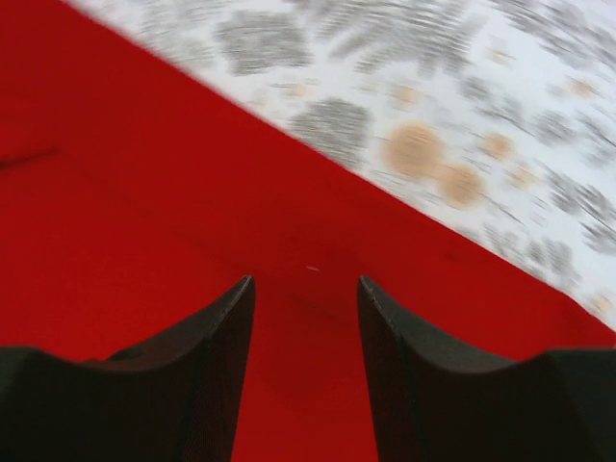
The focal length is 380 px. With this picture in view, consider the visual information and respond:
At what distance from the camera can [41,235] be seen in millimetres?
289

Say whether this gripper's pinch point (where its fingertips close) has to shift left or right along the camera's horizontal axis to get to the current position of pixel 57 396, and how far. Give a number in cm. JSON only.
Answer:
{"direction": "left", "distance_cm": 2.5}

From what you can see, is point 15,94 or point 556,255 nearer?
point 556,255

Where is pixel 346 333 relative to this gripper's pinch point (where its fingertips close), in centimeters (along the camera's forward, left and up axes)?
(11.0, -2.8, -4.8)

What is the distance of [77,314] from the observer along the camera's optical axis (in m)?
0.28

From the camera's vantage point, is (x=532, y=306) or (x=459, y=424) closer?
(x=459, y=424)

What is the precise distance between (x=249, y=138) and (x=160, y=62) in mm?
95

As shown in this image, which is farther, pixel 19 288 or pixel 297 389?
pixel 19 288

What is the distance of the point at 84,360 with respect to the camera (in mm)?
278

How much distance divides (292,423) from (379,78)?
250 mm

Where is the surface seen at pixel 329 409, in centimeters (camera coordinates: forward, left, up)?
(25.3, -1.4, -11.7)

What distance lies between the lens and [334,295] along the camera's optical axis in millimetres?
261

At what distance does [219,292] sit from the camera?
0.27m

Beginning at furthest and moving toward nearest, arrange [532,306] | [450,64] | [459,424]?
[450,64], [532,306], [459,424]

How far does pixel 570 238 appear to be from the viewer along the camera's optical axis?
25.5 centimetres

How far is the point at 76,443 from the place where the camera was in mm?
42

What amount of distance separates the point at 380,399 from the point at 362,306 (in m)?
0.04

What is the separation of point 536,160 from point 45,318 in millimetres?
378

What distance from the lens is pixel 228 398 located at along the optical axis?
101 mm

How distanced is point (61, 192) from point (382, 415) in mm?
294

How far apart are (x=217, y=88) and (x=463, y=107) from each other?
0.598 ft

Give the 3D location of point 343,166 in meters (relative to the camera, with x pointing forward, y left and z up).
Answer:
(0.273, -0.025, 0.049)

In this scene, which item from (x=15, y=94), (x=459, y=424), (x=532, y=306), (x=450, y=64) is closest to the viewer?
(x=459, y=424)

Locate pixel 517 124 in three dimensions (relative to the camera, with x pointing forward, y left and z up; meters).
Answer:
(0.263, -0.147, 0.078)

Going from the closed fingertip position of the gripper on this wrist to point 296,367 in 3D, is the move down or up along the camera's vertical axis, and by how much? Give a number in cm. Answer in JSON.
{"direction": "down", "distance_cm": 7.1}

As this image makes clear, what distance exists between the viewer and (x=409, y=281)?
26.0 centimetres

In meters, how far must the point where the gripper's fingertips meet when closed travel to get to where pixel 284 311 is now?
0.13
